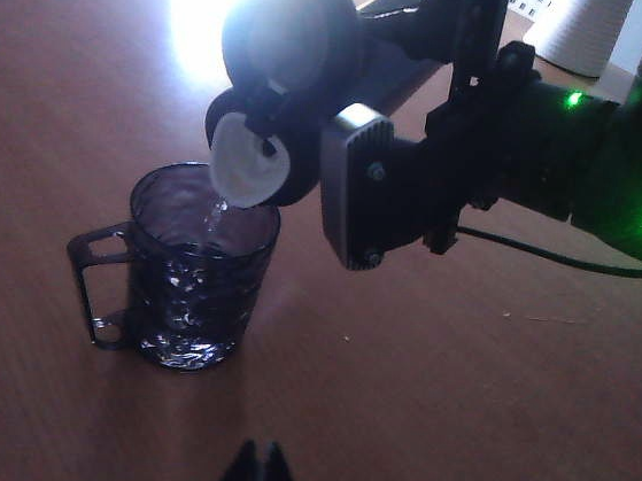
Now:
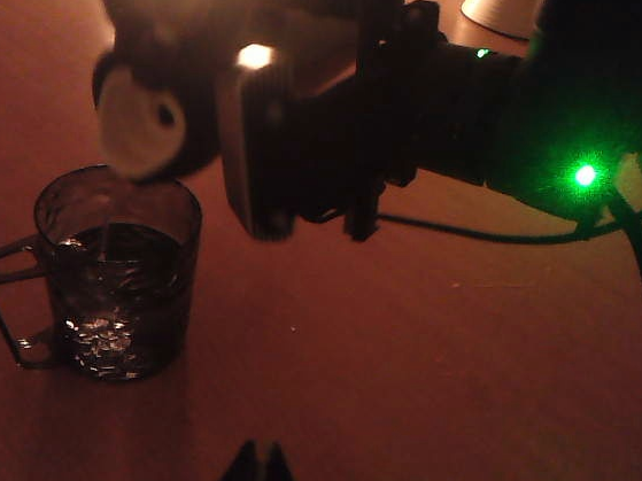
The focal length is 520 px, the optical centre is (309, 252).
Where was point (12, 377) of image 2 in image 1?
[84, 353]
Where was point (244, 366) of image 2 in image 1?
[297, 369]
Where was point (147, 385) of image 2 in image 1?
[206, 376]
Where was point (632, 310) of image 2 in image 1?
out of view
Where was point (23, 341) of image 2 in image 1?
[98, 321]
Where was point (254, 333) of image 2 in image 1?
[308, 338]
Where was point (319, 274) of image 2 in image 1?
[373, 289]
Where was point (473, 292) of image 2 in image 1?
[523, 323]
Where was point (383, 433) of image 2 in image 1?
[427, 451]
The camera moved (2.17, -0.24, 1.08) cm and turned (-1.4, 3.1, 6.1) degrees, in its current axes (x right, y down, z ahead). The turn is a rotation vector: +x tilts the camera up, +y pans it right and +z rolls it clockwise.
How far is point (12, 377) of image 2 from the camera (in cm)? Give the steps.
In image 1: (84, 353)
Lens distortion: small
With the camera's turn undone = (84, 353) rotated by (1.4, -3.1, -6.1) degrees = (63, 367)
Parallax in x = 63 - 12 = 51 px
Pixels from centre = 63 - 309 = -246 px
Depth = (focal length × move right - pixels from centre × move ahead) / parallax = (520 × 2.17 - (-246) × 1.08) / 51 = (1128.4 - (-265.68)) / 51 = 1394.08 / 51 = 27.3 cm
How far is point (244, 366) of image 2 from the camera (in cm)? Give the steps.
In image 1: (297, 369)
Lens distortion: small
With the camera's turn undone = (297, 369) rotated by (1.4, -3.1, -6.1) degrees = (281, 358)
Parallax in x = 281 - 244 = 37 px
Pixels from centre = 281 - 309 = -28 px
Depth = (focal length × move right - pixels from centre × move ahead) / parallax = (520 × 2.17 - (-28) × 1.08) / 37 = (1128.4 - (-30.24)) / 37 = 1158.64 / 37 = 31.3 cm
